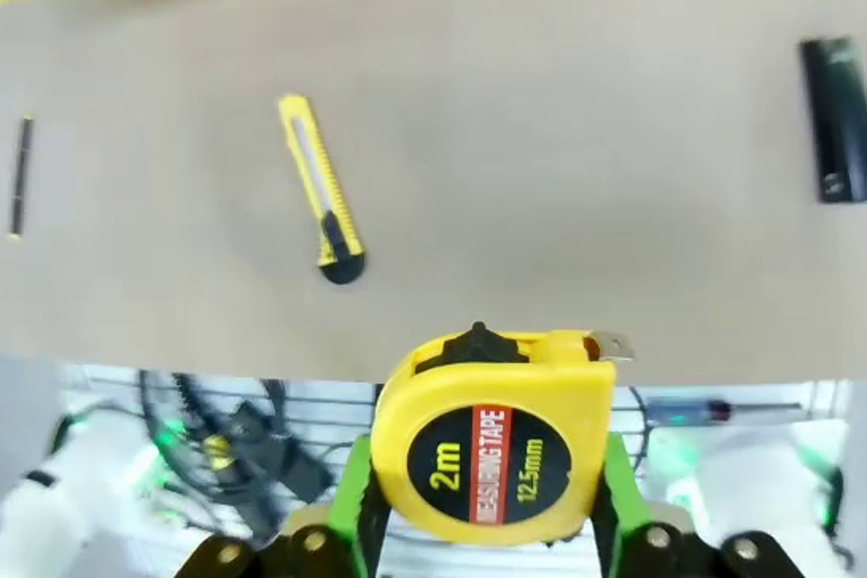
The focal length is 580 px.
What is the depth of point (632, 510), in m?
0.107
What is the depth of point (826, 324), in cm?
40.2
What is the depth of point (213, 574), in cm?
8.7
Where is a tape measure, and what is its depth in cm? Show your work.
Location: (490, 427)
Opposite edges: (373, 425), (605, 443)
Apparent size = sqrt((605 - 373)^2 + (443 - 425)^2) = 233 px
Physical size ≈ 4.9 cm
Distance from the camera = focal length * physical size / apparent size = 580 * 4.9 / 233 = 12.2 cm
